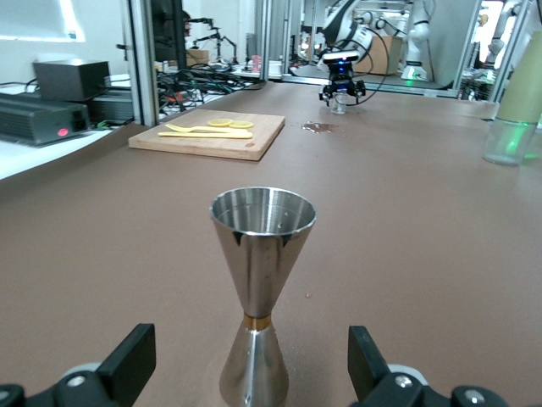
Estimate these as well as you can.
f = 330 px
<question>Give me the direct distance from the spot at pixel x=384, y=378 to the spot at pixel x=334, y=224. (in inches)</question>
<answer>Around 10.8 inches.</answer>
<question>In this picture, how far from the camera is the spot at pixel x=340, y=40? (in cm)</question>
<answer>Around 111.4 centimeters.</answer>
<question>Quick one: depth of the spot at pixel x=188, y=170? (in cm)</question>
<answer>Around 50.1 centimeters.</answer>
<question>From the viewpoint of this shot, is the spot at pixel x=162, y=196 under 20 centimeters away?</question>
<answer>No.</answer>
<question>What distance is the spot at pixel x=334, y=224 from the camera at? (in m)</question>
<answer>Around 0.376 meters.</answer>
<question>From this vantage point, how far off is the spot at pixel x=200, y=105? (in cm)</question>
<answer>Around 102.2 centimeters.</answer>
